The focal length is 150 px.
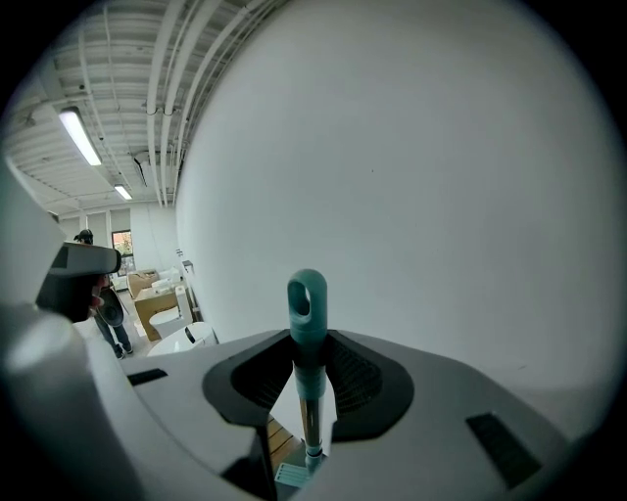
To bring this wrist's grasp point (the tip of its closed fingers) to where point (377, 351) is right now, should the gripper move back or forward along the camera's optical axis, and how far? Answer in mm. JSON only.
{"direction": "back", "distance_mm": 43}

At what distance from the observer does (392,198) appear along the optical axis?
158 mm

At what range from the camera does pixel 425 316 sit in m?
0.148

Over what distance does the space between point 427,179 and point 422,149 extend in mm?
38

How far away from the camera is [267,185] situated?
30.7 cm

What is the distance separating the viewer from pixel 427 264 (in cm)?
14.3

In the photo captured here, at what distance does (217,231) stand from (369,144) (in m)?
0.639

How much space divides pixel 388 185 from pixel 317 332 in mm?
176

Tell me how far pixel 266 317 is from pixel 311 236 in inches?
11.16

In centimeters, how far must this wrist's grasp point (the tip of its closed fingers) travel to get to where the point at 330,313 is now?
15.0

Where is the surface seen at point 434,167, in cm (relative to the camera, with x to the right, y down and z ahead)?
(13.7, -9.6, 12.1)

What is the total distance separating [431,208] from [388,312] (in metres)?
0.140

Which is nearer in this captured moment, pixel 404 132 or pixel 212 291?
pixel 404 132

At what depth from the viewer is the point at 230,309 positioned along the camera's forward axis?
620 mm

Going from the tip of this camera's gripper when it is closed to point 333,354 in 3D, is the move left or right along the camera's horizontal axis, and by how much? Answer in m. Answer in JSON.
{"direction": "right", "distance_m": 0.022}

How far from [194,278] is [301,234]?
1.780m

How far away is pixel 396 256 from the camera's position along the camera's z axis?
16.6cm

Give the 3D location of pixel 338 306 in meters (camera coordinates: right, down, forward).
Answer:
(0.045, 0.085, 0.231)

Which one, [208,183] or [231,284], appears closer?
[231,284]

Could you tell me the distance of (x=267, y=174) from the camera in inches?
11.90

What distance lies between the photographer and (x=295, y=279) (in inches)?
3.65

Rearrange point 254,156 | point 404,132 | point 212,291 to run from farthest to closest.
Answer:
point 212,291, point 254,156, point 404,132

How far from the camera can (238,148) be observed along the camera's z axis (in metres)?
0.389

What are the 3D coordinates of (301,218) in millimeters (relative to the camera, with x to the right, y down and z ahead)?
(-17, -64, 256)

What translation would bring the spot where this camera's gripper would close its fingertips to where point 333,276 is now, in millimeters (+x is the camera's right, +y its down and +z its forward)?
(43, -19, 123)

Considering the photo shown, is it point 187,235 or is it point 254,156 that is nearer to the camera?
point 254,156

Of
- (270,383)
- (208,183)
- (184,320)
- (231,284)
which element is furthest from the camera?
(184,320)
